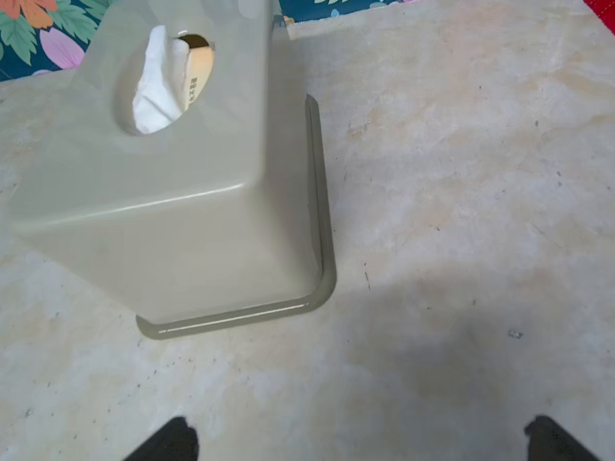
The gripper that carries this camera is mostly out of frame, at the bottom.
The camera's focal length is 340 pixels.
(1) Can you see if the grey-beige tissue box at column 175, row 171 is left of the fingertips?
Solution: yes
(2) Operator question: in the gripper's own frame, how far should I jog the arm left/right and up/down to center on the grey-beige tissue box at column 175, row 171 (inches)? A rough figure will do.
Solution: 3 to the left, 2 up
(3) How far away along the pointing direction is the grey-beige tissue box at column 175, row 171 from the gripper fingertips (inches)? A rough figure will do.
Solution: 3
